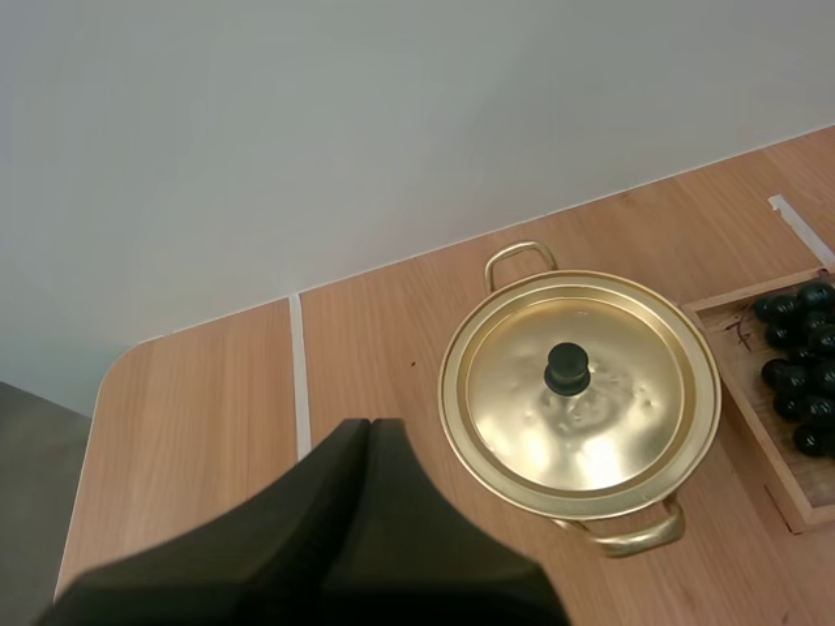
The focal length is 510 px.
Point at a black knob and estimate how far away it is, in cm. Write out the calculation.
Position in the image: (566, 372)
Opposite edges: (546, 369), (587, 369)
Apparent span = 587 - 546 = 41 px
Physical span ≈ 2.4 cm
Distance from the camera = focal length × physical span / apparent span = 510 × 2.4 / 41 = 29.9 cm
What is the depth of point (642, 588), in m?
0.31
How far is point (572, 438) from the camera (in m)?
0.30
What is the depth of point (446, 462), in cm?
38.7
